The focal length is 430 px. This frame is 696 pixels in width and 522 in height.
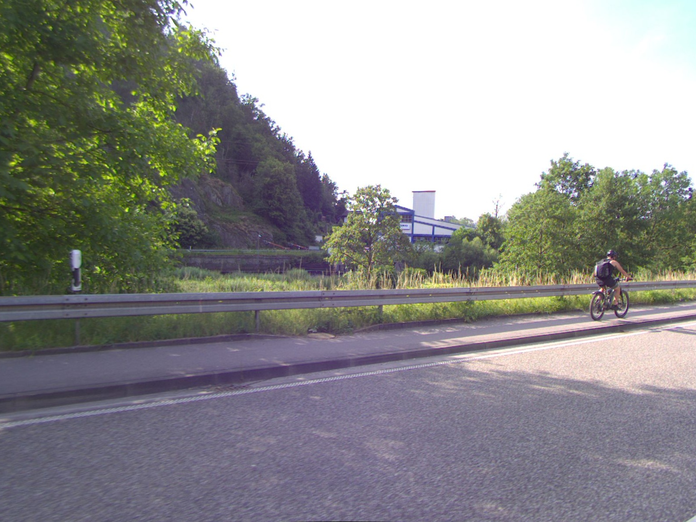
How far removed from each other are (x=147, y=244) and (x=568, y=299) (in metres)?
11.4

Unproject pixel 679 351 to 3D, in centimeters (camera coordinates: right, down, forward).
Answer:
(589, 154, 762)

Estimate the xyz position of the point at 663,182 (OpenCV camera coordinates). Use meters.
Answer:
(30.84, -7.43, 42.07)

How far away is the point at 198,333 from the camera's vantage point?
22.0 feet

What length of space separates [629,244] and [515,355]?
36.2 m

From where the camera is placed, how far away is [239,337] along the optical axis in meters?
6.95

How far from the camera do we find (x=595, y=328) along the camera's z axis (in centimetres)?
1028

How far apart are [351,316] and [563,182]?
39283 mm

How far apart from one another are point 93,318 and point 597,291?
1161cm

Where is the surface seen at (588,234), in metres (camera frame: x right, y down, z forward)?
(20.83, -2.21, 37.13)

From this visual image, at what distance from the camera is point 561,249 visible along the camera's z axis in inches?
1410

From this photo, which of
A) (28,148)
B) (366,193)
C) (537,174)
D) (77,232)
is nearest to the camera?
(28,148)

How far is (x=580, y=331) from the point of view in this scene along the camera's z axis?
9758 millimetres

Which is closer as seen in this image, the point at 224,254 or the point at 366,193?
the point at 366,193

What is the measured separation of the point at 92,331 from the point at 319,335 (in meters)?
3.52

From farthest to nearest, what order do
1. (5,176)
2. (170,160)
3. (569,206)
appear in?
(569,206), (170,160), (5,176)

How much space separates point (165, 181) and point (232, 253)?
6673 centimetres

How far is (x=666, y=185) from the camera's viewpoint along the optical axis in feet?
138

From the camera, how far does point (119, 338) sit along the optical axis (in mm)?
6264

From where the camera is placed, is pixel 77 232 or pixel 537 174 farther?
pixel 537 174

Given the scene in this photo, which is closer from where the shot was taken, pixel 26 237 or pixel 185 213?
pixel 26 237

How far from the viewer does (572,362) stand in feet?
22.3

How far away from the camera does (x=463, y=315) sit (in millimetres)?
9772
